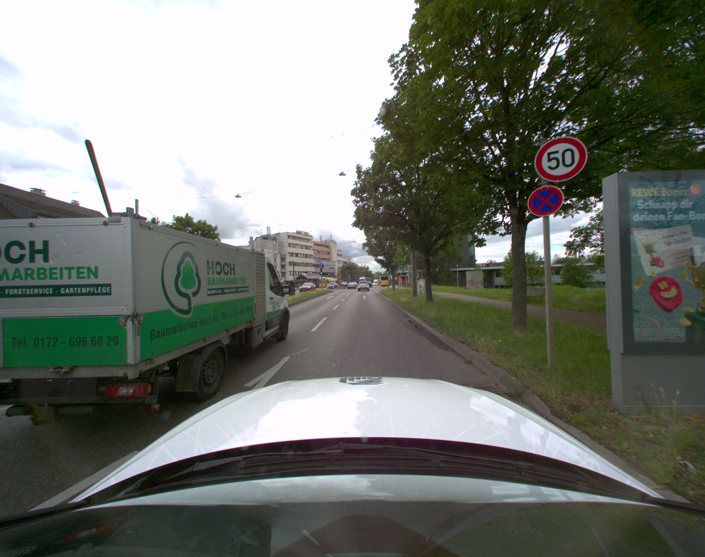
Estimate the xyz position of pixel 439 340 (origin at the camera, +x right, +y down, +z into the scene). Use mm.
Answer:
(2041, 1553, 6527)

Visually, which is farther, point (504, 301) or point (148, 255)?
point (504, 301)

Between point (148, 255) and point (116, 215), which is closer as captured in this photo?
point (116, 215)

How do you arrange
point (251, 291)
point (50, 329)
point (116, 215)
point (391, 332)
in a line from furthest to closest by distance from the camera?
point (391, 332)
point (251, 291)
point (116, 215)
point (50, 329)

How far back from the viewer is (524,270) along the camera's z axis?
20.4ft

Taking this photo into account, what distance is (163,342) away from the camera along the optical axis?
250 cm

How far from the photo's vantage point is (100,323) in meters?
1.90

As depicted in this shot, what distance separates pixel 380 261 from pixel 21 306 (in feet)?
95.5

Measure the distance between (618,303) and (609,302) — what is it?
7 cm

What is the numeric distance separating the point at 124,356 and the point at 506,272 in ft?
171

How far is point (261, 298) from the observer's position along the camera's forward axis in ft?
17.4

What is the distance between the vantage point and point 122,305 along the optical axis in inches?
81.7

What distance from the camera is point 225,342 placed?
436 cm

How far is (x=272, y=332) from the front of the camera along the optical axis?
19.9ft

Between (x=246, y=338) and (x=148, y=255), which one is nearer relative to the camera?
(x=148, y=255)

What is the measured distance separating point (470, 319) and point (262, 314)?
5.54 meters

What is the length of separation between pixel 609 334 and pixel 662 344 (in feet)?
1.65

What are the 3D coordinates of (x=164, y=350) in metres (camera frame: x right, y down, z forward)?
(-1.86, 0.70, 2.55)

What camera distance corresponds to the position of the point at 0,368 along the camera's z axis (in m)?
1.48

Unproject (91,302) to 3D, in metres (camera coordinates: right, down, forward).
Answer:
(-1.86, 0.18, 1.84)

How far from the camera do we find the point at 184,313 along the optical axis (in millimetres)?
2805

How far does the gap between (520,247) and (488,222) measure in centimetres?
193

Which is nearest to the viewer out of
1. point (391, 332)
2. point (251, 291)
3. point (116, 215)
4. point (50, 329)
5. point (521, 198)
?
point (50, 329)
